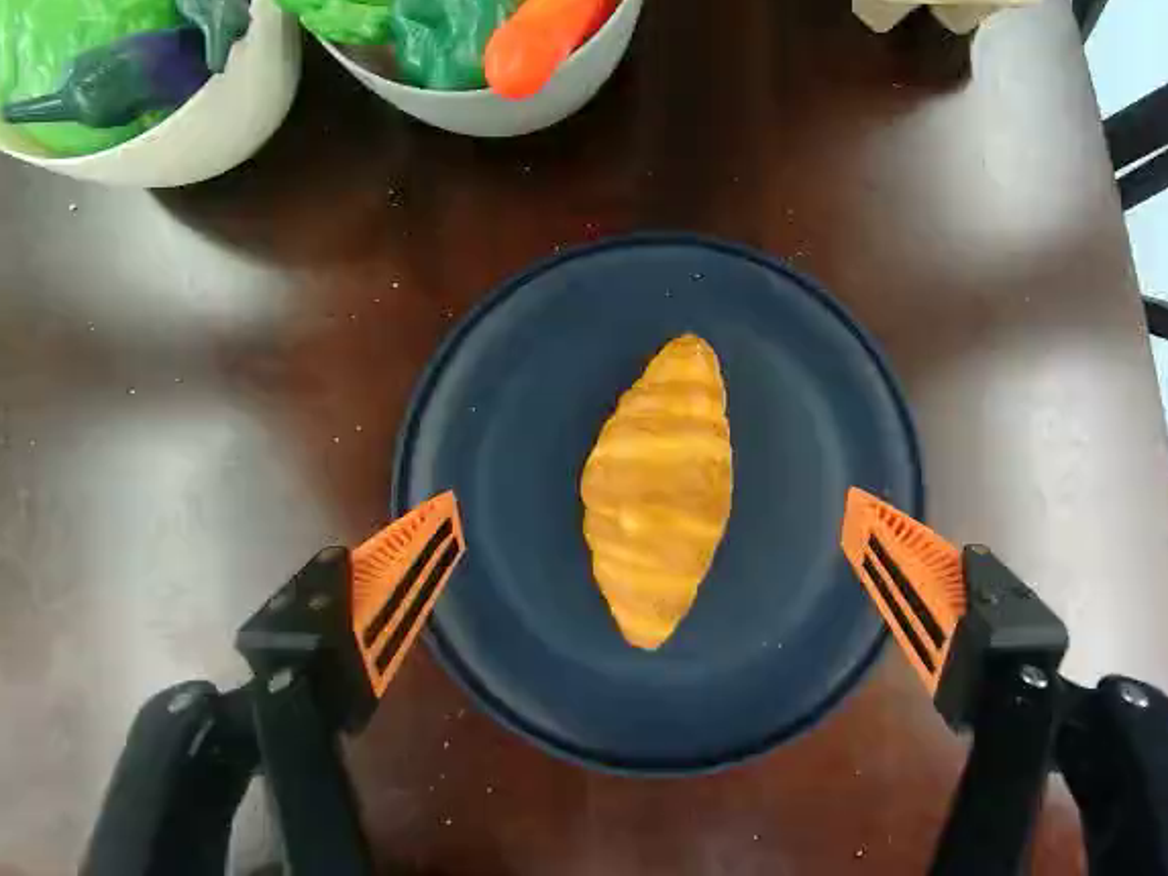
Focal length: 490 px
The physical width of the golden-brown croissant near <659, 489> comes out to 6.6 cm.
The dark blue plate near <510, 400> and the golden-brown croissant near <659, 489> differ in depth, and the closer of them is the golden-brown croissant.
Based on the photo, the length of the golden-brown croissant near <659, 489> is estimated at 12.9 cm.
